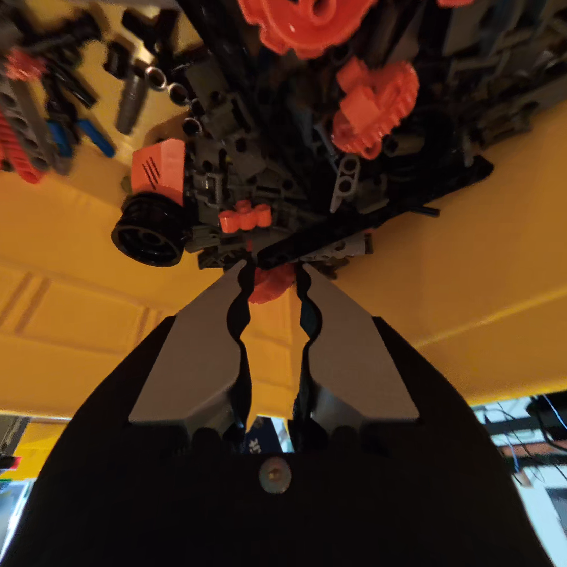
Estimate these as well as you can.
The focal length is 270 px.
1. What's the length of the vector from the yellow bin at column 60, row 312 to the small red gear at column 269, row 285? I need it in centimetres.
9.1 centimetres
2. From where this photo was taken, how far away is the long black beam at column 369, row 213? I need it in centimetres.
11.4 centimetres
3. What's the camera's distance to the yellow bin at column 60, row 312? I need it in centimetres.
11.3 centimetres
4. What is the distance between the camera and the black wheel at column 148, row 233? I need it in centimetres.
11.4 centimetres
